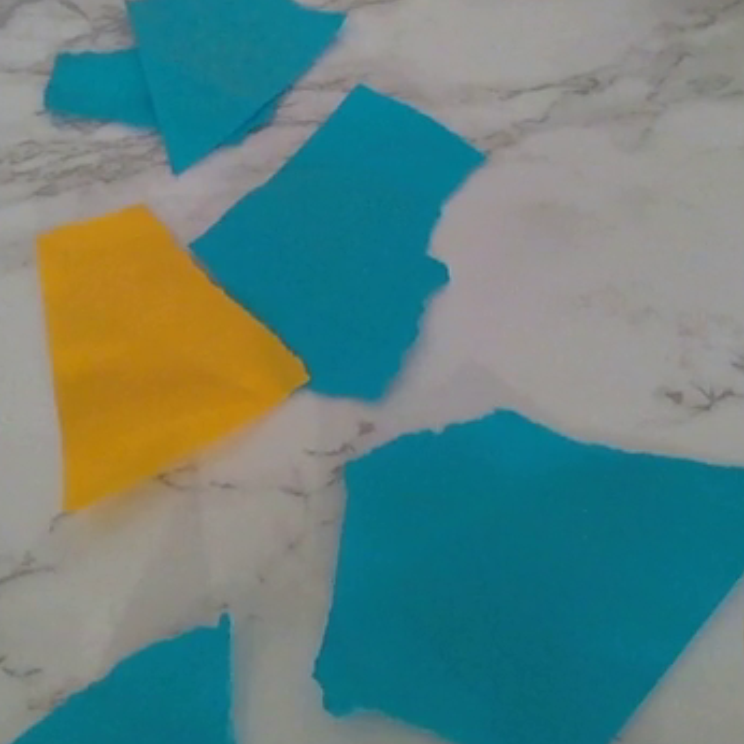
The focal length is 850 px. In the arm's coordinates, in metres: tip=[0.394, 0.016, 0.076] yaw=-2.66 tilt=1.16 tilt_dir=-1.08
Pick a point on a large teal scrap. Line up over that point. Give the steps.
Large teal scrap: at (534, 579)
Going straight down, the gripper lands at: (340, 742)
Error right in the image: about 0.036 m
Error up in the image: about 0.028 m
Image right, in the arm's axes = (cos(yaw), sin(yaw)) = (cos(-2.66), sin(-2.66)) = (-0.886, -0.463)
Image up, in the arm's axes = (-sin(yaw), cos(yaw)) = (0.463, -0.886)
Move = error right * image right + error up * image up = 0.036 * (-0.886, -0.463) + 0.028 * (0.463, -0.886) = (-0.019, -0.041) m
Target = tip + move = (0.394, 0.016) + (-0.019, -0.041) = (0.375, -0.025) m
Length of the move = sqrt((-0.019)^2 + (-0.041)^2) = 0.045 m
Lined up to begin with (within 0.02 m)? 0.045 >= 0.02, so no
